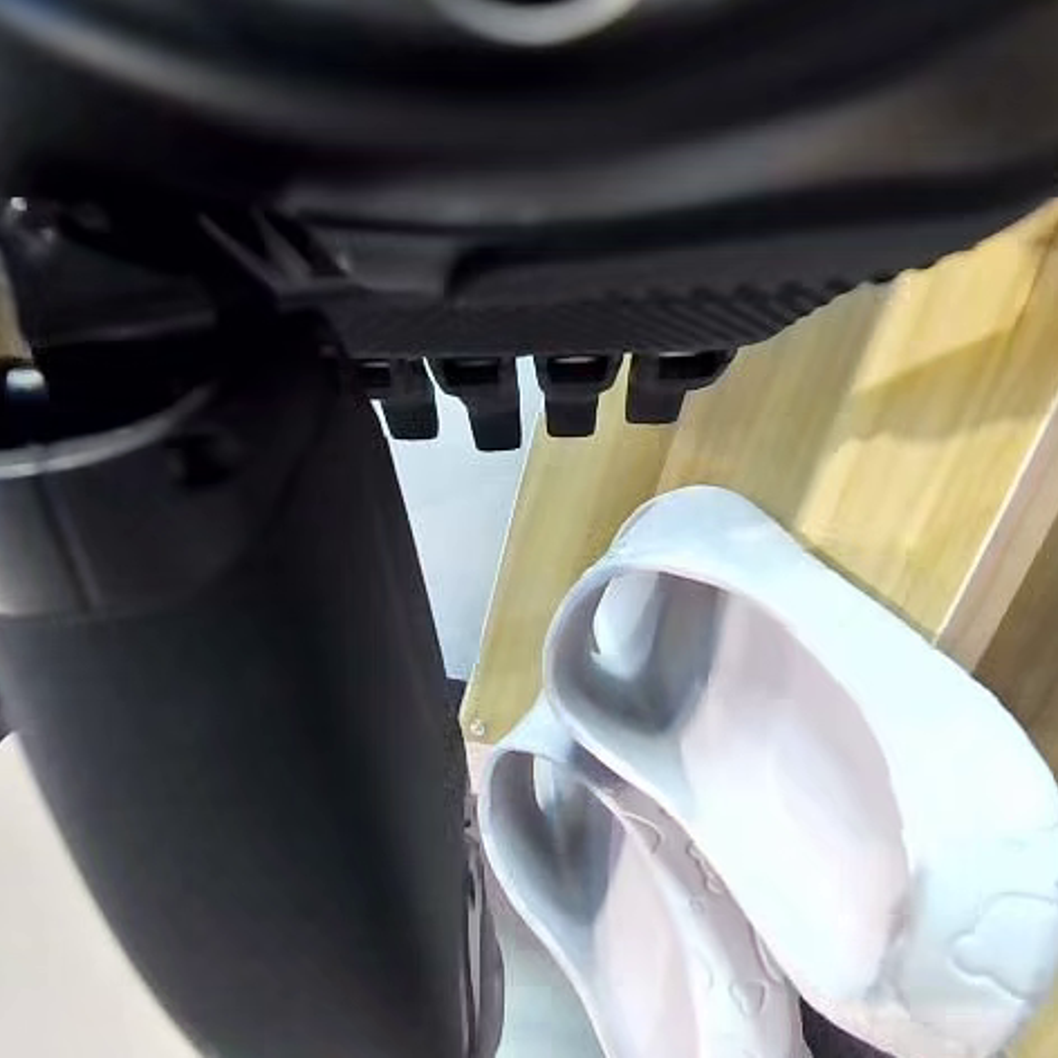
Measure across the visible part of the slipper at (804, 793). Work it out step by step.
Real size: about 7.2 cm
Edges: (718, 870), (951, 663)
Size in the image = sqrt((951 - 718)^2 + (870 - 663)^2) = 312 px
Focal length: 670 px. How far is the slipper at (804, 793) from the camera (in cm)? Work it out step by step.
Distance from the camera = focal length * real size / size in the image = 670 * 7.2 / 312 = 15.5 cm
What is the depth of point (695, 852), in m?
0.183
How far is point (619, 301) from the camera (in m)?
0.064
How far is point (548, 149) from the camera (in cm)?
4.6
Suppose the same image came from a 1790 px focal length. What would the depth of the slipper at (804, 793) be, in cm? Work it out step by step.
Distance from the camera = focal length * real size / size in the image = 1790 * 7.2 / 312 = 41.3 cm
